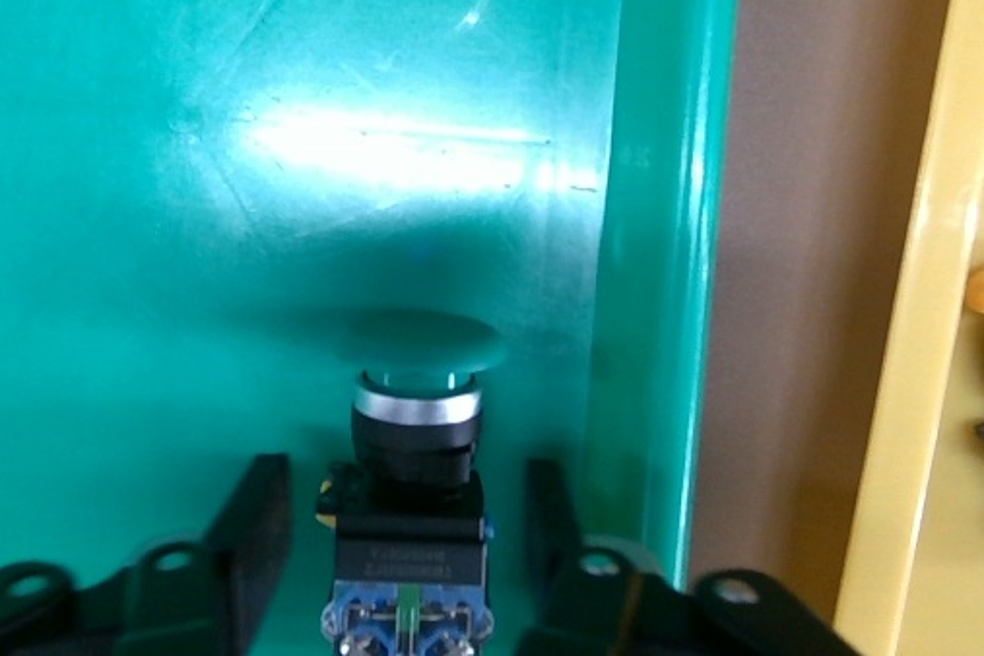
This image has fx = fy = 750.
end effector centering move for the green tray near x=229, y=57	Left 4.6 cm, up 9.8 cm
the green tray near x=229, y=57 distance along gripper axis	3.4 cm
